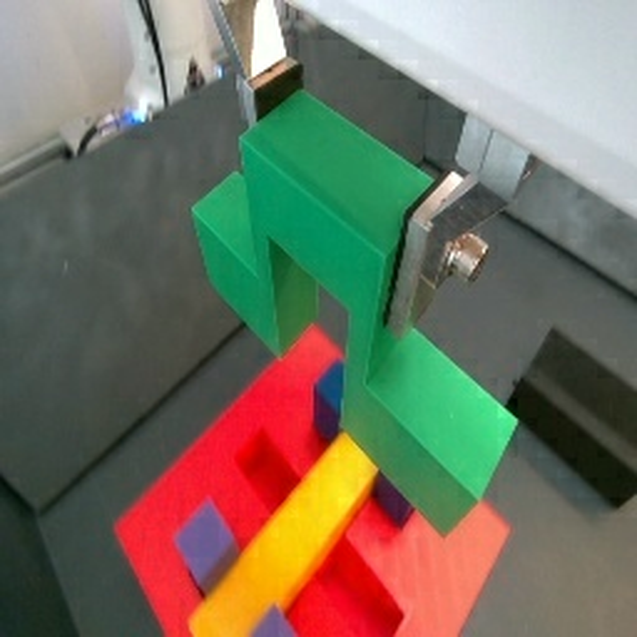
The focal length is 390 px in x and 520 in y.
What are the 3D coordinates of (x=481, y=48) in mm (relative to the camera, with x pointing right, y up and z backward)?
(28, 33, -63)

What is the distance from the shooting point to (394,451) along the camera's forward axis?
0.171 meters

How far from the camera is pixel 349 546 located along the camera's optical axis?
1.026 ft

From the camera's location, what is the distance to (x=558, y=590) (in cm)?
33.9

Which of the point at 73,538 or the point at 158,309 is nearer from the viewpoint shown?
the point at 73,538

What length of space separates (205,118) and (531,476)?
1.502 ft

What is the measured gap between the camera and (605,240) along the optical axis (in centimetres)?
51.7

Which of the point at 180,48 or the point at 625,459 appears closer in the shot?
the point at 625,459

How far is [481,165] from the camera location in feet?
0.310

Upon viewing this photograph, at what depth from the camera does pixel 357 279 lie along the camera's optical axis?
0.130 metres

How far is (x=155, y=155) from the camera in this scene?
42.4cm

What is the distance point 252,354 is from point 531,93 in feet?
1.388

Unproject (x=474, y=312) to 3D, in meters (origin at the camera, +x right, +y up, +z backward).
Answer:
(0.208, 0.009, -0.495)

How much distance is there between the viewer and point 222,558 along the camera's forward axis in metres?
0.259

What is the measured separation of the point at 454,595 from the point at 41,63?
860 millimetres

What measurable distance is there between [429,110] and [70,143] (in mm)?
620

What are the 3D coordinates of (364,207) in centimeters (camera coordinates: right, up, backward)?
(1.7, 2.7, -12.5)

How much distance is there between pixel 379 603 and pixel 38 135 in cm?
81.8

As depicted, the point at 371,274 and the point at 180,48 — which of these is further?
the point at 180,48

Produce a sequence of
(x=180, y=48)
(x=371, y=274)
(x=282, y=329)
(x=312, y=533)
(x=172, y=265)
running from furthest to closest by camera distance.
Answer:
(x=180, y=48) > (x=172, y=265) > (x=312, y=533) > (x=282, y=329) > (x=371, y=274)

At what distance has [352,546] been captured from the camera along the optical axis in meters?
0.310

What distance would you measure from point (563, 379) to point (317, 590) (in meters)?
0.325

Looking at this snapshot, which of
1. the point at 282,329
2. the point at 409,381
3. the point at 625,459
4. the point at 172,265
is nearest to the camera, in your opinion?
the point at 409,381
